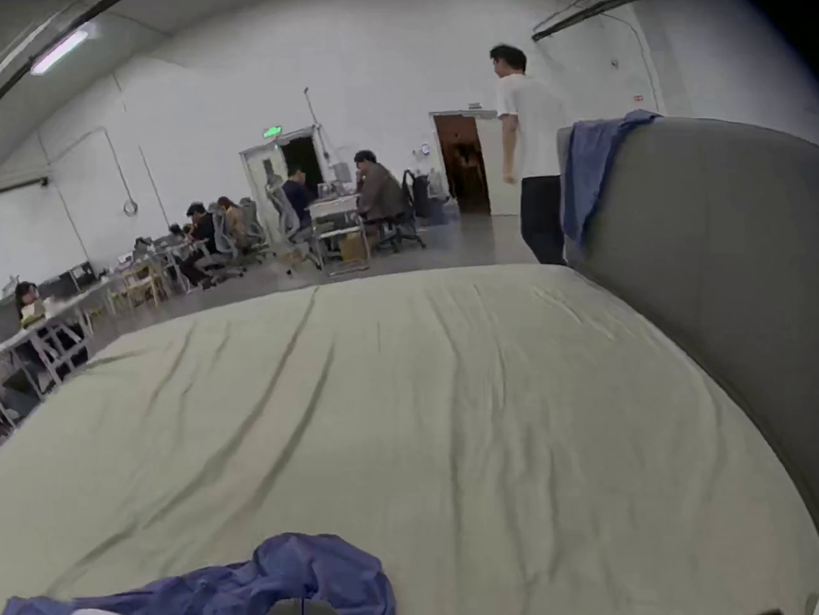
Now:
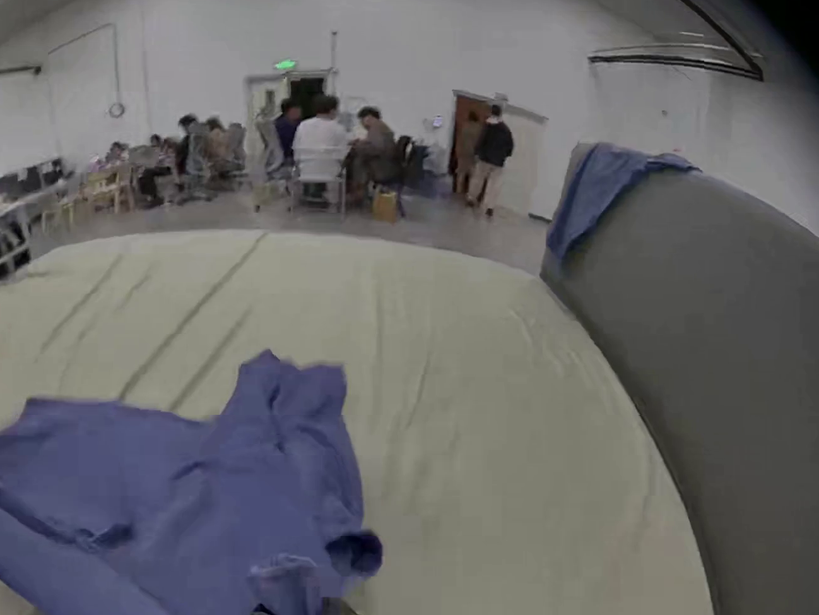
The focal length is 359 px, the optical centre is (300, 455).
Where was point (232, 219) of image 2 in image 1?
[270, 287]
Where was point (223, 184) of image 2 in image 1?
[248, 258]
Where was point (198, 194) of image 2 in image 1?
[231, 271]
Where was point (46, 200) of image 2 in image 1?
[96, 295]
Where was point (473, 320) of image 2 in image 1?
[525, 315]
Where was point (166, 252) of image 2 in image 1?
[233, 319]
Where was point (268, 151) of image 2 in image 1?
[284, 217]
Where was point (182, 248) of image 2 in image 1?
[245, 313]
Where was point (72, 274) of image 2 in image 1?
[148, 353]
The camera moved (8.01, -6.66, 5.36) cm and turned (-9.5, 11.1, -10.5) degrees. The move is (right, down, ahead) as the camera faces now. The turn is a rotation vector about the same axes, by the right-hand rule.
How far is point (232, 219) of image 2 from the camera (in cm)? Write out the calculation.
Same point in image 1: (270, 287)
Lens distortion: too large to triangulate
Estimated depth ≈ 307.9 cm
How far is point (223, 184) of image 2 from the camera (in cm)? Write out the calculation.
Same point in image 1: (248, 258)
Lens distortion: too large to triangulate
Estimated depth ≈ 417.6 cm
